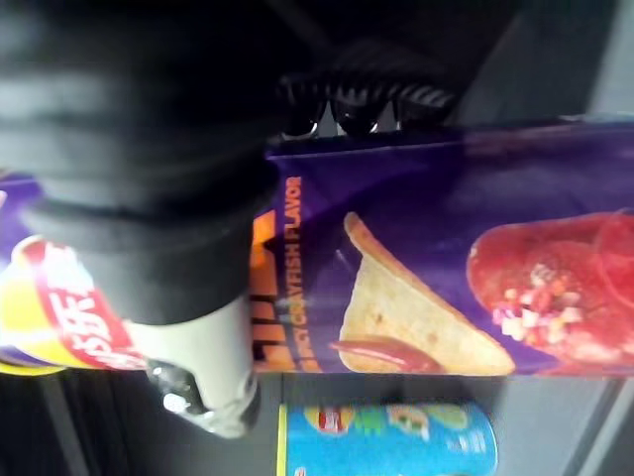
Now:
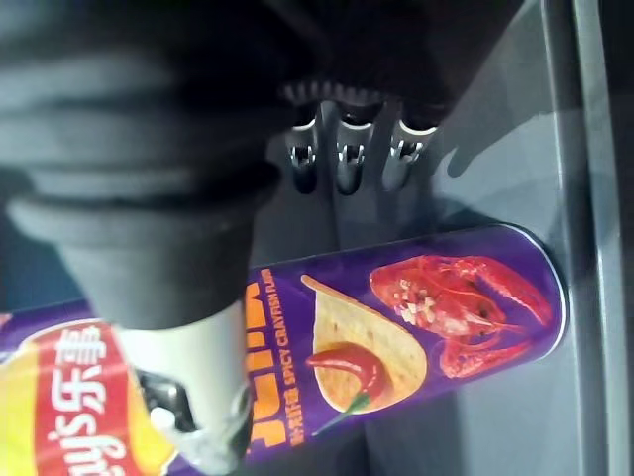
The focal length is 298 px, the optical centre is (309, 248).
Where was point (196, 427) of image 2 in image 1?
on the gripper
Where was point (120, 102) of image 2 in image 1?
on the gripper
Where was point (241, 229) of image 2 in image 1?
on the gripper
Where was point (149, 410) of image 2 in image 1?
on the gripper
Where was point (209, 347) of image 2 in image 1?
on the gripper
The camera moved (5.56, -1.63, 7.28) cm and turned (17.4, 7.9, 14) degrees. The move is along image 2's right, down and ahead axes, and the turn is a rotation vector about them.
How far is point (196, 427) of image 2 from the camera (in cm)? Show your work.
Same point in image 1: it moves with the camera, so can't triangulate
Depth by eye ≈ 7.5 cm
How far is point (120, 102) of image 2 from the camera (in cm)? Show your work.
Same point in image 1: it moves with the camera, so can't triangulate
Depth by eye ≈ 4.4 cm
